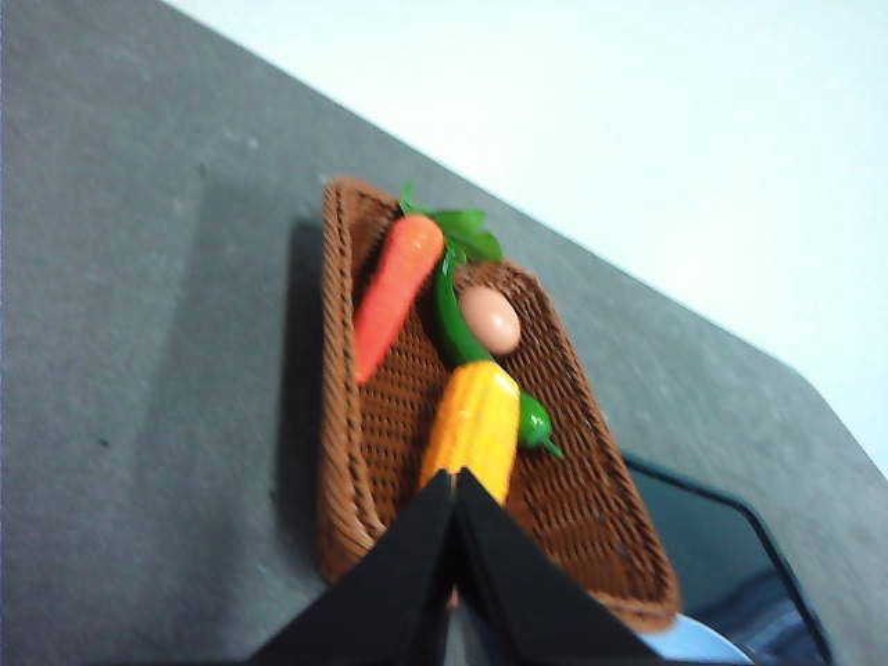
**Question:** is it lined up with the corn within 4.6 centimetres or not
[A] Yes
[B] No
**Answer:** B

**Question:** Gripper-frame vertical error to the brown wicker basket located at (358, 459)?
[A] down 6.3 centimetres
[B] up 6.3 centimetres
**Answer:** A

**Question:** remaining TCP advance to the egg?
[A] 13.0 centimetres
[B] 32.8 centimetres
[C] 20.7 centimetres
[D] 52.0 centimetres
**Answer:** B

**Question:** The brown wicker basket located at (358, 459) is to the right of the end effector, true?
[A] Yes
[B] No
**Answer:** B

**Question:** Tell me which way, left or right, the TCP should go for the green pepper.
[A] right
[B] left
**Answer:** A

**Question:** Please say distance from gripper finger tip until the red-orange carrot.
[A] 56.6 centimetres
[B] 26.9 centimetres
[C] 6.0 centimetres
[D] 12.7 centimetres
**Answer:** B

